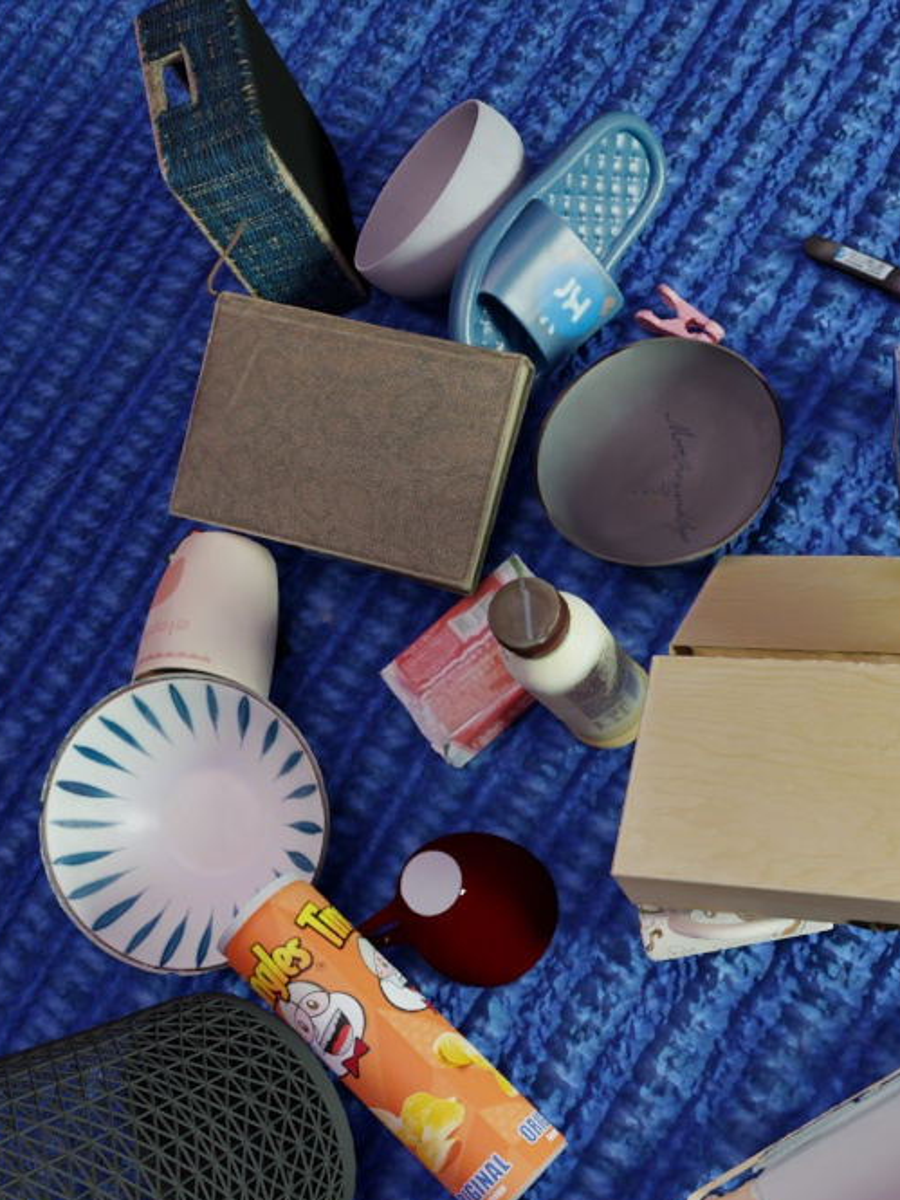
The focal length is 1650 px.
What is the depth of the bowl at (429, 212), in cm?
108.3
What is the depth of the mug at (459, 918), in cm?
93.1
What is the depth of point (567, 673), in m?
0.883
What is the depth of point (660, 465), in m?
0.961
